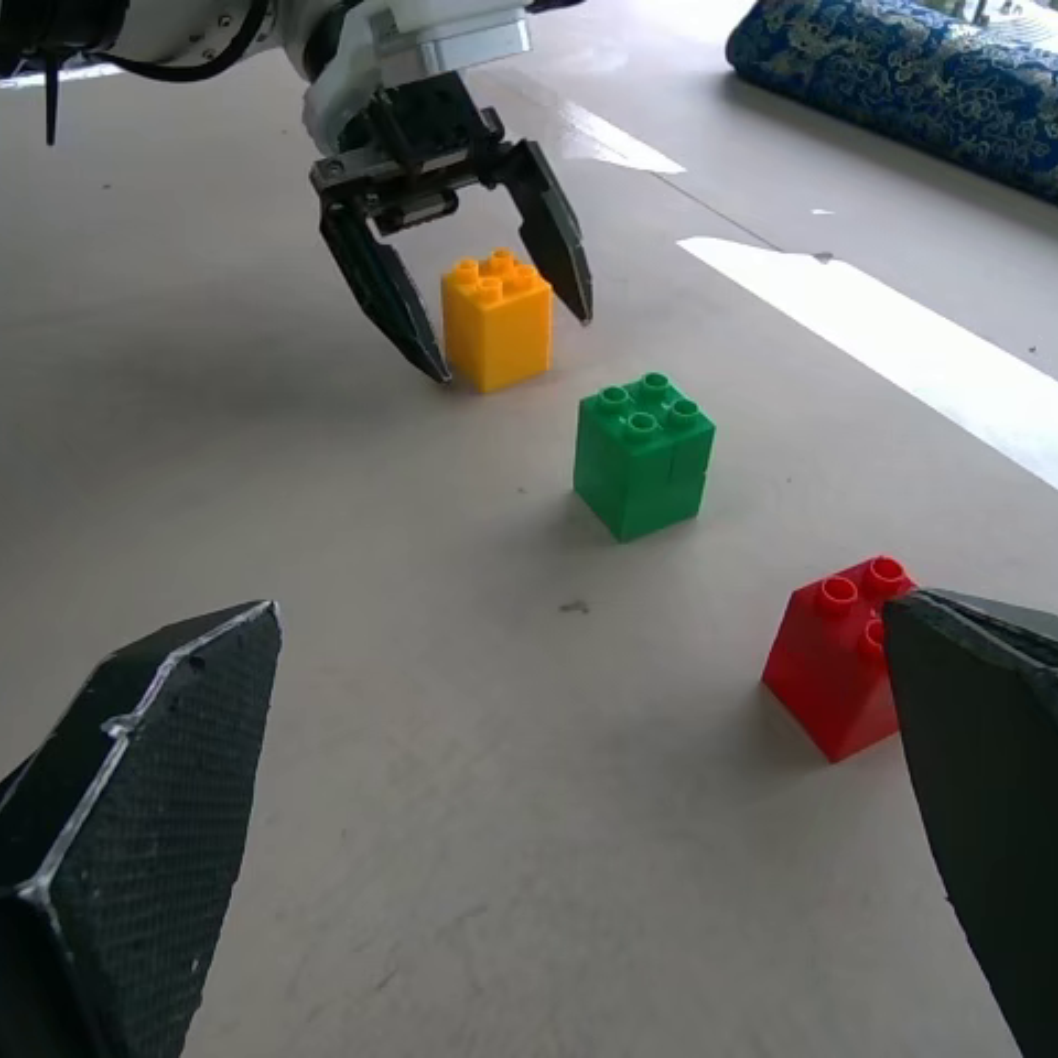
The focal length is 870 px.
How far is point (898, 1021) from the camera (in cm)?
17.2
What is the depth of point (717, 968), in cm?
18.1
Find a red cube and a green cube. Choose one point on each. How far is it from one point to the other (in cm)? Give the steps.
Red cube: at (827, 673), depth ≈ 20.6 cm
Green cube: at (642, 435), depth ≈ 24.5 cm
Gap across the image ≈ 7.2 cm
Depth gap = 24.5 - 20.6 = 3.9 cm
Total distance = sqrt(gap across the image^2 + depth gap^2) = sqrt(7.2^2 + 3.9^2) = 8.2 cm
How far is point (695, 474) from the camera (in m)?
0.263
